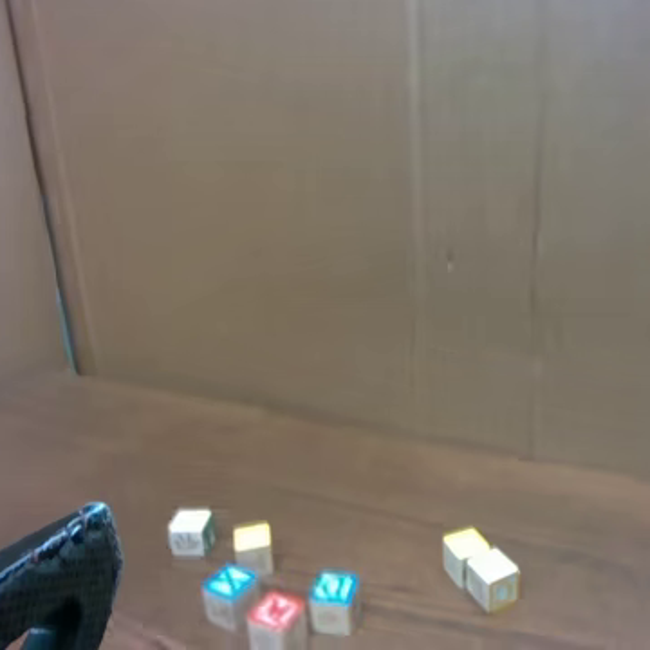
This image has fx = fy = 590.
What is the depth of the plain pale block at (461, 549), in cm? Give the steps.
Actual size ~ 4.0 cm
Edge pixels: (448, 571), (474, 530)
Apparent size = sqrt((474 - 448)**2 + (571 - 530)**2) = 49 px
Distance from the camera = focal length * actual size / apparent size = 590 * 4.0 / 49 = 48.2 cm
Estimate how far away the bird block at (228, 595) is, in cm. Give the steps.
Actual size ~ 4.0 cm
Edge pixels: (204, 583), (249, 605)
Apparent size = sqrt((249 - 204)**2 + (605 - 583)**2) = 50 px
Distance from the camera = focal length * actual size / apparent size = 590 * 4.0 / 50 = 47.2 cm
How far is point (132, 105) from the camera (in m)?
0.83
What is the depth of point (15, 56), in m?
0.92
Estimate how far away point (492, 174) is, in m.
0.63
